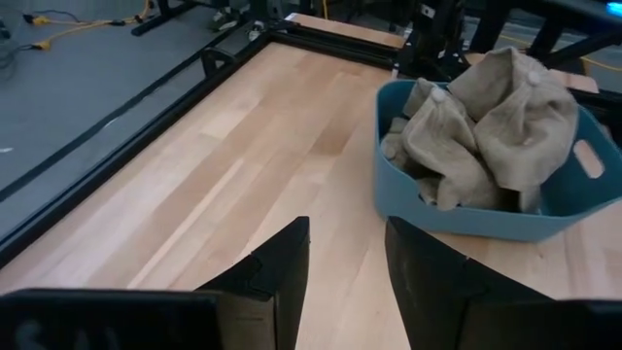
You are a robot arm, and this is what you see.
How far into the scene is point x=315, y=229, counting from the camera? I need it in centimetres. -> 42 centimetres
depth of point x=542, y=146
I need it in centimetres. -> 32 centimetres
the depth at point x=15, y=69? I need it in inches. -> 88 inches
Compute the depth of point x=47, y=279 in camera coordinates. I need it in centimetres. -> 35 centimetres
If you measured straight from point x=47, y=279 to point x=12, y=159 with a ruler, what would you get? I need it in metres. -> 1.90 metres
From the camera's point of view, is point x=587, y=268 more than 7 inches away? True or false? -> true
